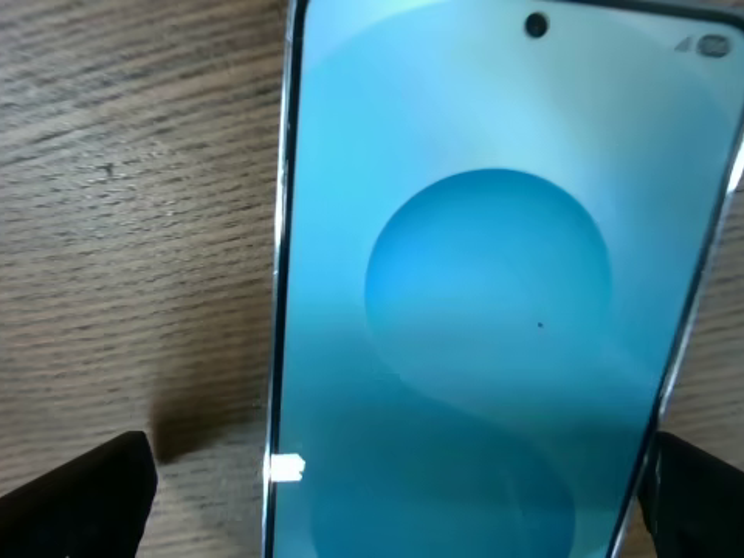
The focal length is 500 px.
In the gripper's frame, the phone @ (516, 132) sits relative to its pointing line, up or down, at 5.9 cm up.
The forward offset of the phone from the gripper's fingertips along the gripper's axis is 0.8 cm.
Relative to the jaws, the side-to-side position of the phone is 1.8 cm right.
